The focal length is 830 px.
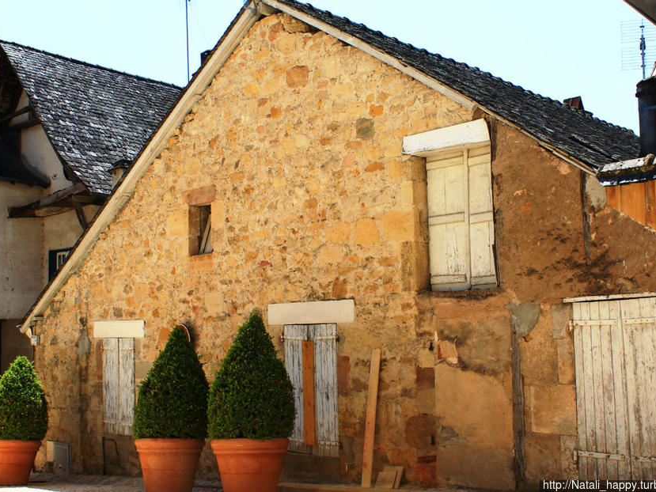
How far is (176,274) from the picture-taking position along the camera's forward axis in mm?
10244

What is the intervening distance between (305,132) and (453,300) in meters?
2.64

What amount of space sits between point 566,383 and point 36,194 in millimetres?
11283

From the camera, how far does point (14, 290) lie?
48.8 ft

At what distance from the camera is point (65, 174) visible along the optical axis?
1459cm

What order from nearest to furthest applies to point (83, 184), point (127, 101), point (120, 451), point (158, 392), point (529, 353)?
point (529, 353), point (158, 392), point (120, 451), point (83, 184), point (127, 101)

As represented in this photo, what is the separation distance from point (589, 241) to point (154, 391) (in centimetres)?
467

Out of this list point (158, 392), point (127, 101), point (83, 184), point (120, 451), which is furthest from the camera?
point (127, 101)

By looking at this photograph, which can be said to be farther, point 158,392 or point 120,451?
point 120,451

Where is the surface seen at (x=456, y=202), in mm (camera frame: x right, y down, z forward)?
(1248, -425, 8047)

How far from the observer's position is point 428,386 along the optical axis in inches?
307

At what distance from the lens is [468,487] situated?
7437 mm

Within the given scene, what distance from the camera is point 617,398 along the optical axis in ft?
21.7

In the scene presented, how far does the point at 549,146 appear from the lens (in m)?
7.03

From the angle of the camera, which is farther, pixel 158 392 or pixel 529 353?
pixel 158 392

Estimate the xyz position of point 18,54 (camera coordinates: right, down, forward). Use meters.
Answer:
(-5.76, -3.57, 15.59)

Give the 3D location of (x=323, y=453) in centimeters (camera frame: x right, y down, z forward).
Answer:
(-5, 213, 856)

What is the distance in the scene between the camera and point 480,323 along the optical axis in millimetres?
7478

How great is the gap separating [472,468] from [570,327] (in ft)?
5.20

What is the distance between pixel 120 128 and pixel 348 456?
9.24 m

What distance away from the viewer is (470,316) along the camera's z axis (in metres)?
7.56

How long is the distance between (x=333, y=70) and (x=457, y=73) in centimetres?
203

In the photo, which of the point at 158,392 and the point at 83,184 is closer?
the point at 158,392
